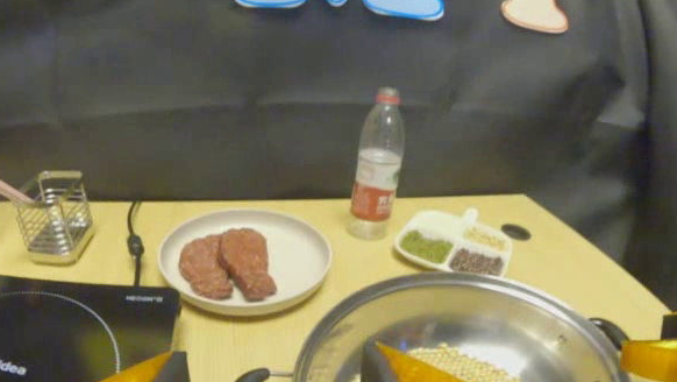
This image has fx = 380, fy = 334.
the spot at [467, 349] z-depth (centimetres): 32.3
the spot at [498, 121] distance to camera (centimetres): 65.7
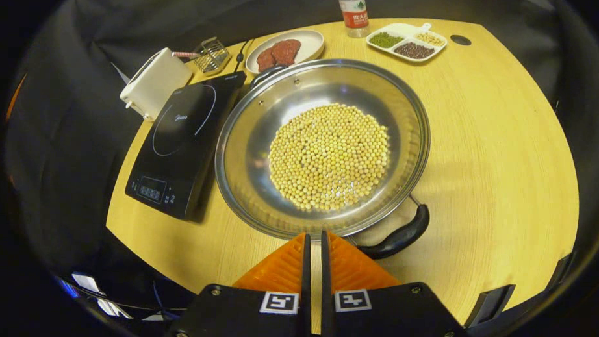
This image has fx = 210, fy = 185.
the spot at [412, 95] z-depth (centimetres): 20.8
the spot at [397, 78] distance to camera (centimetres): 22.2
